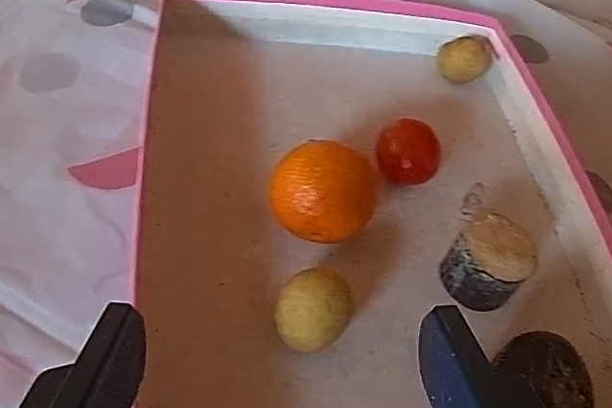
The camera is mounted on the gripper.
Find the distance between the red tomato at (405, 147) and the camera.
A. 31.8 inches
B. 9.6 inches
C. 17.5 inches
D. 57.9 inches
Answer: B.
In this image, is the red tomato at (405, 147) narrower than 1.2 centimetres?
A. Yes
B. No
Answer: B.
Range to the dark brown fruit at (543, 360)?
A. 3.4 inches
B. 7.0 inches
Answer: B.
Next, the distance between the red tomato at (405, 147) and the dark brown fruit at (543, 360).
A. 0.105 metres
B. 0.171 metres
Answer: A.
